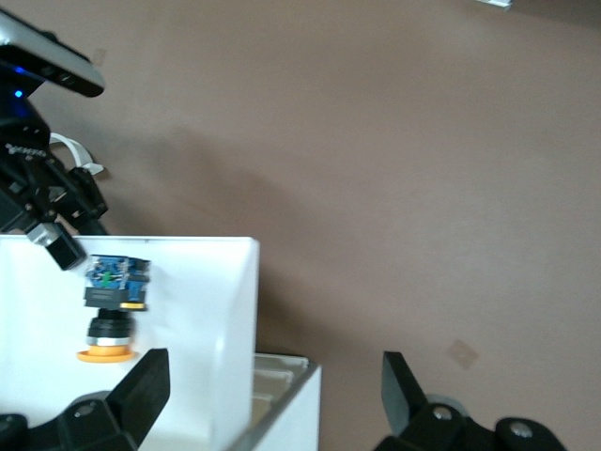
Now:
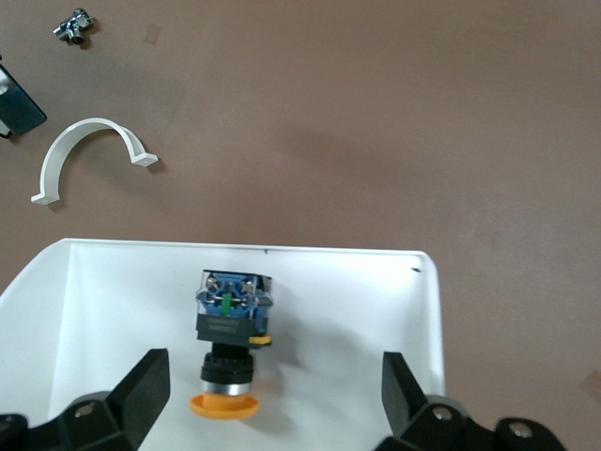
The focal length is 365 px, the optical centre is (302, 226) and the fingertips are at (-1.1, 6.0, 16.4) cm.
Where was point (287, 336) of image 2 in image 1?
[160, 305]
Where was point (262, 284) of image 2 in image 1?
[136, 264]
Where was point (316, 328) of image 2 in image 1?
[181, 297]
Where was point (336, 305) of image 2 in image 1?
[196, 280]
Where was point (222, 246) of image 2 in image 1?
[115, 238]
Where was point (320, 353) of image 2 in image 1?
[183, 316]
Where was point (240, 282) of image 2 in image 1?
[117, 262]
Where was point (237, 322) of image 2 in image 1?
[112, 292]
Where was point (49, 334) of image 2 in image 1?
out of view
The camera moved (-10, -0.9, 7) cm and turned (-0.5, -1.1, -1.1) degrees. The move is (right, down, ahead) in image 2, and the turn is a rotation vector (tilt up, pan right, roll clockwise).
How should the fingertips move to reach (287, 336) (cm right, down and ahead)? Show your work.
In image 1: (160, 305)
Lens distortion: small
Without the rotation = (160, 305) rotated by (0.5, 1.1, 1.1) degrees = (167, 298)
Shift in x = 167 - 287 = -120 px
Pixels from centre = 167 - 302 = -135 px
Depth = (focal length × move right - pixels from centre × move ahead) / shift = (365 × (-10) - (-135) × 7) / (-120) = (-3650 - (-945)) / (-120) = -2705 / (-120) = 22.5 cm
Right of the camera = (x - centre x) × depth / focal length = (287 - 302) × 22.5 / 365 = -0.9 cm
Down from the camera = (y - centre y) × depth / focal length = (336 - 226) × 22.5 / 365 = 6.8 cm
Offset = (right, down, depth) - fingertips = (-0.9, 6.8, 22.5) - (-1.1, 6.0, 16.4) = (0.2, 0.8, 6.1) cm
Is that point where the fingertips would close? no
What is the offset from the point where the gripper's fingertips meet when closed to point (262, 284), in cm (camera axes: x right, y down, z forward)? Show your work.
In image 1: (136, 264)
Lens distortion: small
Without the rotation = (136, 264) rotated by (0.5, 1.1, 1.1) degrees = (144, 257)
Shift in x = 144 - 262 = -118 px
Pixels from centre = 144 - 302 = -158 px
Depth = (focal length × move right - pixels from centre × move ahead) / shift = (365 × (-10) - (-158) × 7) / (-118) = (-3650 - (-1106)) / (-118) = -2544 / (-118) = 21.6 cm
Right of the camera = (x - centre x) × depth / focal length = (262 - 302) × 21.6 / 365 = -2.4 cm
Down from the camera = (y - centre y) × depth / focal length = (284 - 226) × 21.6 / 365 = 3.4 cm
Offset = (right, down, depth) - fingertips = (-2.4, 3.4, 21.6) - (-1.1, 6.0, 16.4) = (-1.3, -2.6, 5.2) cm
Is that point where the fingertips would close? no
